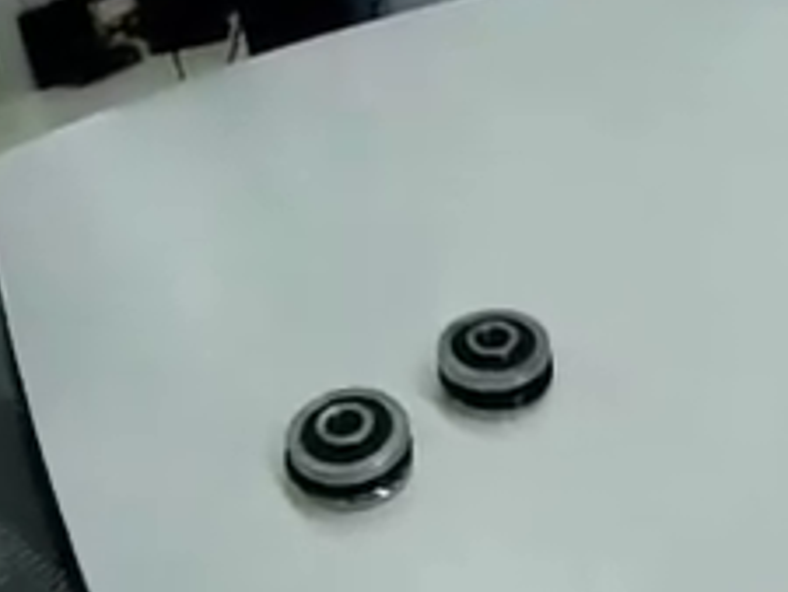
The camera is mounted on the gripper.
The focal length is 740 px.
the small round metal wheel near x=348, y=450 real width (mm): 41
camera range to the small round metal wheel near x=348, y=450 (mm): 235
